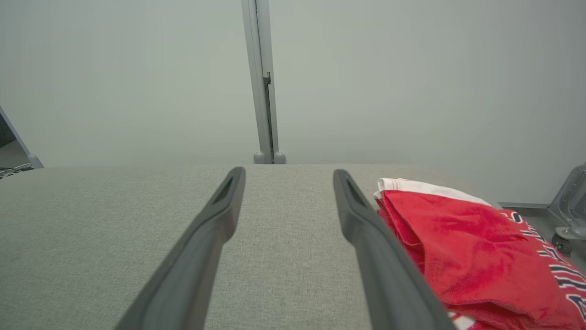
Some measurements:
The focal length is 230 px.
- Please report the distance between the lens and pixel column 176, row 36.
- Its depth is about 0.609 m.
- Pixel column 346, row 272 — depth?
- Approximately 0.245 m.
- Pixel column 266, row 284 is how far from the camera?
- Maybe 0.236 m.
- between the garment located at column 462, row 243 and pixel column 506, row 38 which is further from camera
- Pixel column 506, row 38, I'd say.
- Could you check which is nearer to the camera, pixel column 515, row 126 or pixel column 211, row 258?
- Pretty sure it's pixel column 211, row 258.
